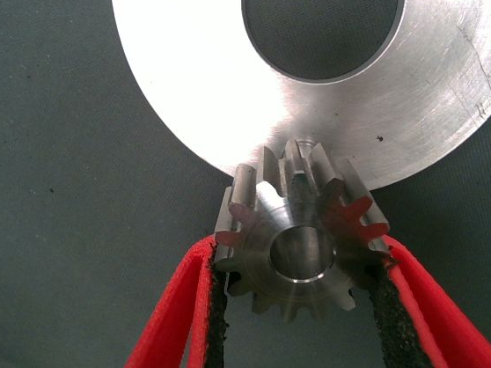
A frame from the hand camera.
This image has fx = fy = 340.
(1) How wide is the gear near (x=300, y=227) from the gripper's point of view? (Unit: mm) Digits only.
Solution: 41
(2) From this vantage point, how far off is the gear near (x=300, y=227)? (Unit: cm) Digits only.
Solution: 8.0
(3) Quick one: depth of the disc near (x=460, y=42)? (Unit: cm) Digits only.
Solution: 11.1
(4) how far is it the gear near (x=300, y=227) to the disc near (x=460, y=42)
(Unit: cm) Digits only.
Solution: 8.5
